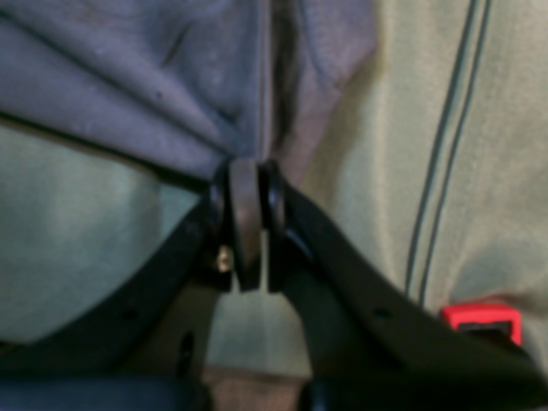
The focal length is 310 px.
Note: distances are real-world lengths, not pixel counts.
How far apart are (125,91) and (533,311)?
19.6cm

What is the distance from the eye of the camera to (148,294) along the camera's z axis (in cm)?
6.1

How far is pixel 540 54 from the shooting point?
0.441 ft

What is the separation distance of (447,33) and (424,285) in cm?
10.6

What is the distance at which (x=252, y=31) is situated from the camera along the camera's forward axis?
116 millimetres

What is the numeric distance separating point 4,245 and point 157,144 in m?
0.089

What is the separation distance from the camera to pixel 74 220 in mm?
137

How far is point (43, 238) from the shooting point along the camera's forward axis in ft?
0.447

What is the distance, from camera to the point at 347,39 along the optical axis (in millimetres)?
119

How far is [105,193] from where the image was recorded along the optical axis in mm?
136

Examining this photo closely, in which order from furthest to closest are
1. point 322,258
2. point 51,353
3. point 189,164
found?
point 189,164
point 322,258
point 51,353

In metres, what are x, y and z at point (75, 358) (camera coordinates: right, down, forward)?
(-0.031, 0.024, 0.046)

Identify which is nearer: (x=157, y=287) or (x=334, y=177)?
(x=157, y=287)

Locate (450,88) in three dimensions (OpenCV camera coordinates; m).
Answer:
(0.074, -0.049, 0.134)

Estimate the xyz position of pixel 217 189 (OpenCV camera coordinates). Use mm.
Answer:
(-17, -5, 92)

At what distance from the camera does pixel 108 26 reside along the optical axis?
11.9cm

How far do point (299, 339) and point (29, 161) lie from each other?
0.146m

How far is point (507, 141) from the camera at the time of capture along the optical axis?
0.136 meters

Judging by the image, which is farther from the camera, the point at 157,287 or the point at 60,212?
the point at 60,212

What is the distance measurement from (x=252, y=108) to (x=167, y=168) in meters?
0.043

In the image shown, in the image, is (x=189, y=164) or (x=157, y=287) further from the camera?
(x=189, y=164)

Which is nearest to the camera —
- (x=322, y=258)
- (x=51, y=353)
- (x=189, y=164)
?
(x=51, y=353)

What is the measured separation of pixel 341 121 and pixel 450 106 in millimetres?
46
